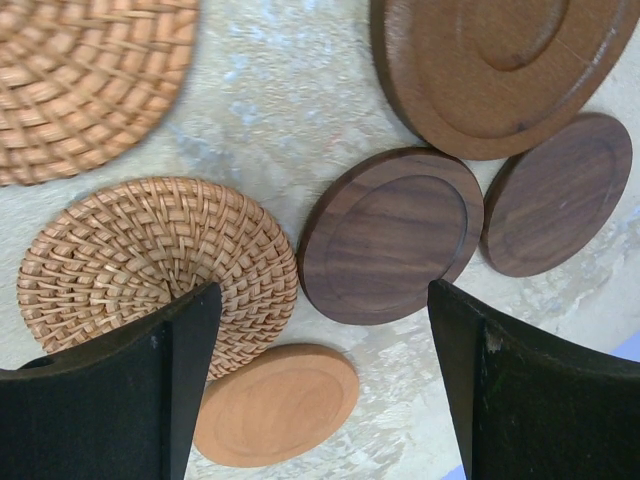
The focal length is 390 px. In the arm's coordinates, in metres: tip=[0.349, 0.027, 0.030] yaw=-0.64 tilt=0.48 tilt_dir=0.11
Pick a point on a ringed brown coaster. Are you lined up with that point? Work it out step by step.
Ringed brown coaster: at (134, 245)
Spot straight below the gripper: (311, 267)
Error right in the picture ~ -0.062 m
Error up in the picture ~ 0.024 m
Picture right, in the arm's axes = (cos(yaw), sin(yaw)) = (cos(-0.64), sin(-0.64)) = (0.802, -0.597)
Picture up, in the arm's axes = (-sin(yaw), cos(yaw)) = (0.597, 0.802)
Move = error right * picture right + error up * picture up = -0.062 * (0.802, -0.597) + 0.024 * (0.597, 0.802) = (-0.035, 0.056) m
Goal = tip + move = (0.349, 0.027) + (-0.035, 0.056) = (0.314, 0.083) m
Distance to move = sqrt((-0.035)**2 + 0.056**2) = 0.066 m
Lined up (within 0.02 m)? 0.066 >= 0.02, so no
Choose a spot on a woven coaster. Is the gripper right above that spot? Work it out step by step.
Woven coaster: at (94, 69)
Spot straight below the gripper: (311, 267)
Error right in the picture ~ -0.058 m
Error up in the picture ~ 0.078 m
Picture right, in the arm's axes = (cos(yaw), sin(yaw)) = (cos(-0.64), sin(-0.64)) = (0.802, -0.597)
Picture up, in the arm's axes = (-sin(yaw), cos(yaw)) = (0.597, 0.802)
Move = error right * picture right + error up * picture up = -0.058 * (0.802, -0.597) + 0.078 * (0.597, 0.802) = (0.000, 0.097) m
Goal = tip + move = (0.349, 0.027) + (0.000, 0.097) = (0.349, 0.124) m
Distance to move = sqrt(0.000**2 + 0.097**2) = 0.097 m
Lined up (within 0.02 m)? 0.097 >= 0.02, so no
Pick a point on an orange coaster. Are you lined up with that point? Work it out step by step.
Orange coaster: at (276, 409)
Spot straight below the gripper: (311, 267)
Error right in the picture ~ -0.020 m
Error up in the picture ~ -0.090 m
Picture right, in the arm's axes = (cos(yaw), sin(yaw)) = (cos(-0.64), sin(-0.64)) = (0.802, -0.597)
Picture up, in the arm's axes = (-sin(yaw), cos(yaw)) = (0.597, 0.802)
Move = error right * picture right + error up * picture up = -0.020 * (0.802, -0.597) + (-0.090) * (0.597, 0.802) = (-0.070, -0.060) m
Goal = tip + move = (0.349, 0.027) + (-0.070, -0.060) = (0.279, -0.033) m
Distance to move = sqrt((-0.070)**2 + (-0.060)**2) = 0.092 m
Lined up (within 0.02 m)? 0.092 >= 0.02, so no
